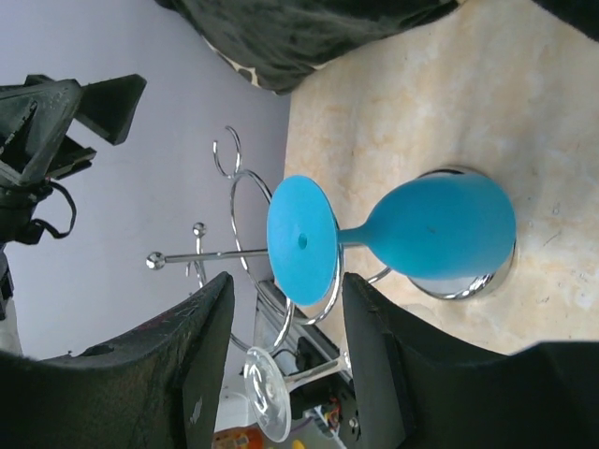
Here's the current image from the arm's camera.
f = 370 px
i need the depth for the spot at pixel 537,258
32.5 centimeters.
i need the depth for the spot at pixel 517,190
33.7 centimeters.
i need the depth for the spot at pixel 369,254
52.6 centimeters.
i need the depth for the spot at pixel 229,136
72.7 centimeters.
i need the depth for the spot at pixel 241,211
79.3 centimeters.
i need the depth for the spot at pixel 365,372
10.2 centimeters.
how far away is the spot at pixel 544,36 from the camera in this shot
30.9 centimeters.
